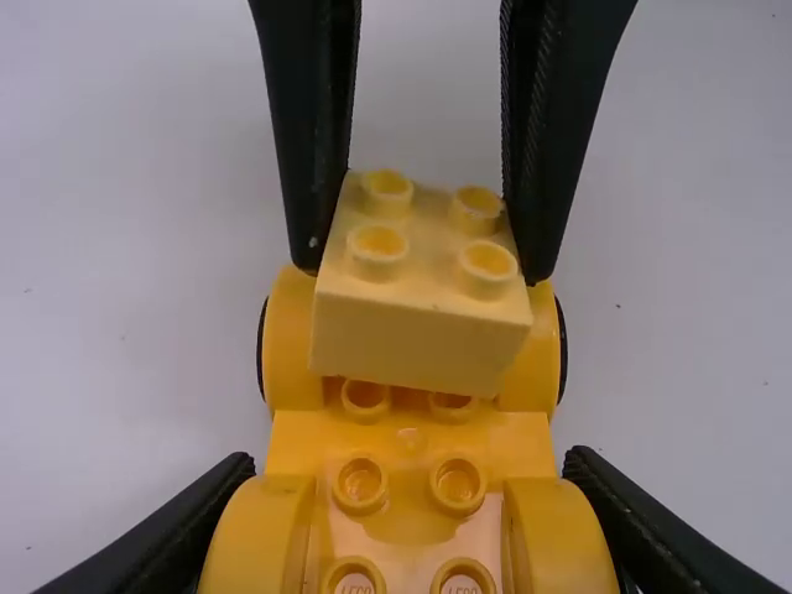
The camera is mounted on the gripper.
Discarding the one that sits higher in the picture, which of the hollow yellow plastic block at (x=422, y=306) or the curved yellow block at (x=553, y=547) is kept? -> the curved yellow block
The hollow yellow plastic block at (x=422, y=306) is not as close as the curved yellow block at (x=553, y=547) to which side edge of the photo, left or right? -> right
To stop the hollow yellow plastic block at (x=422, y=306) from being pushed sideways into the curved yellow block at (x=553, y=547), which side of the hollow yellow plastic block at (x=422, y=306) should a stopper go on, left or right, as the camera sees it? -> right
